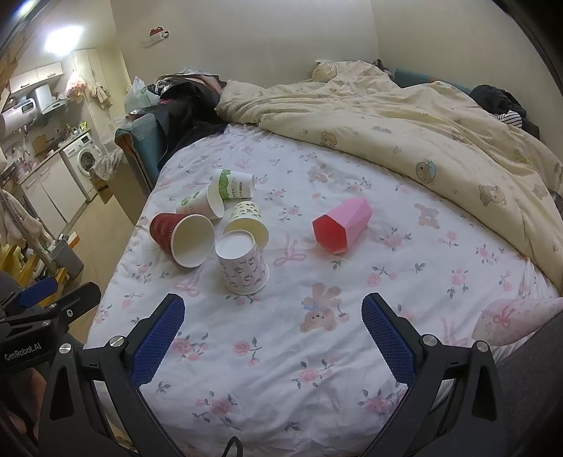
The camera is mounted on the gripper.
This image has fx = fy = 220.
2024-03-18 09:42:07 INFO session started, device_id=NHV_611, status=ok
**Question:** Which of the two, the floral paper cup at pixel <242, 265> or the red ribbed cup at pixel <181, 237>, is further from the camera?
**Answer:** the red ribbed cup

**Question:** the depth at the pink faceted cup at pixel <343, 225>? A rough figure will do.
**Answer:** 289mm

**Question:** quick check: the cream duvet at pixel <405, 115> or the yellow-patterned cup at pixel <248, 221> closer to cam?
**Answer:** the yellow-patterned cup

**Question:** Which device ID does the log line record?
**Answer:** NHV_611

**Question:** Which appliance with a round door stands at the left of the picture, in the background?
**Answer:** A washing machine

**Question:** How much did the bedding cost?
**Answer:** The photo can't tell us what the bedding cost.

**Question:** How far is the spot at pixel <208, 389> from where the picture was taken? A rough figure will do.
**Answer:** 188mm

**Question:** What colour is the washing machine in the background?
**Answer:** The washing machine is white.

